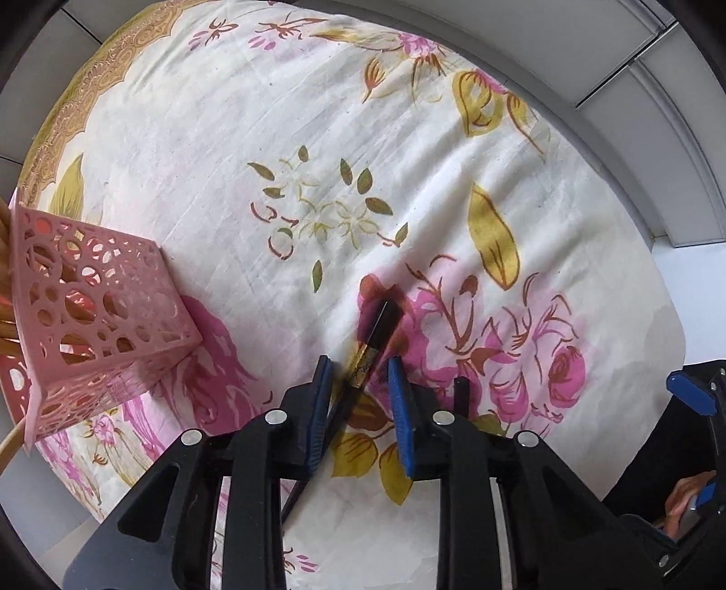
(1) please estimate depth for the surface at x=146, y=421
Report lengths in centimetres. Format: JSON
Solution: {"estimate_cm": 13.1}
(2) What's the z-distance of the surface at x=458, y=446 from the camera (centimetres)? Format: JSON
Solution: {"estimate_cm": 6.6}
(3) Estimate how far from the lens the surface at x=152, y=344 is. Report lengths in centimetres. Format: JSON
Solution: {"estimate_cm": 9.0}
